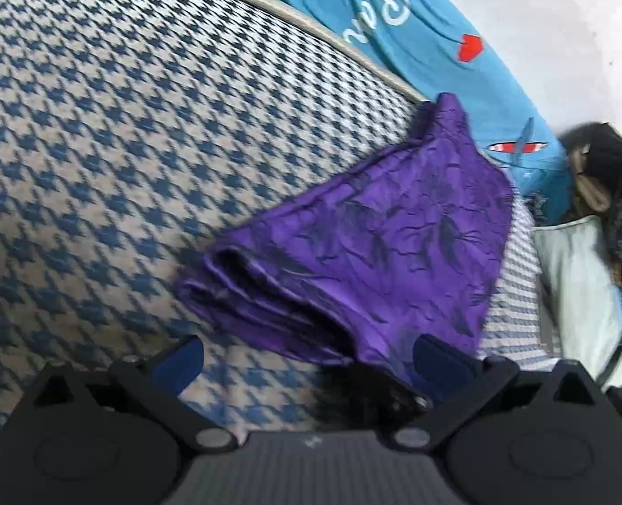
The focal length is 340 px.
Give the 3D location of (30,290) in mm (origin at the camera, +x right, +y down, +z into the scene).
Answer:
(-142, 18, 126)

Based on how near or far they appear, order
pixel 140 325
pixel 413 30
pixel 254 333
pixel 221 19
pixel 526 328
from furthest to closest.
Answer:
pixel 526 328, pixel 413 30, pixel 221 19, pixel 254 333, pixel 140 325

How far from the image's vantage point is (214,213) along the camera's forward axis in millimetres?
218

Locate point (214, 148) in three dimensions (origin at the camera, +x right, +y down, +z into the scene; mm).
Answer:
(-72, -77, 237)

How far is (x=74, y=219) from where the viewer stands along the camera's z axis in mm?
155

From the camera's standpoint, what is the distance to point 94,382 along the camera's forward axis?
78 mm

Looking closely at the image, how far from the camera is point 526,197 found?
80.4cm

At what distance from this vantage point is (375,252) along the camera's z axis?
0.954 feet

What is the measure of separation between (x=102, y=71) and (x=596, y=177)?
1.033 m

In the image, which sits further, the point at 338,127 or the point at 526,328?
the point at 526,328

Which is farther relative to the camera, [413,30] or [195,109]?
[413,30]

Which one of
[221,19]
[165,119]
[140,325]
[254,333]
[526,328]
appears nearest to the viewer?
[140,325]

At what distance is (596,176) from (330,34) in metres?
0.787

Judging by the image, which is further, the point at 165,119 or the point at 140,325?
the point at 165,119

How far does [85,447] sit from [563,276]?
0.795 metres

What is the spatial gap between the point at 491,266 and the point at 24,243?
18.04 inches

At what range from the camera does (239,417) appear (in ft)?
0.560

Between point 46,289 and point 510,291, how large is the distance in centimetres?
56.7

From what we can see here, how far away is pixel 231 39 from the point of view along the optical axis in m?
0.284

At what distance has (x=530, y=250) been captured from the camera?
2.032 ft

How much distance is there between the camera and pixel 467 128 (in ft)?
1.449

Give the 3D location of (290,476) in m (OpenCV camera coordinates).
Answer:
(-0.004, 0.040, 0.051)

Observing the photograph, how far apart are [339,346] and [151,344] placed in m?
0.111
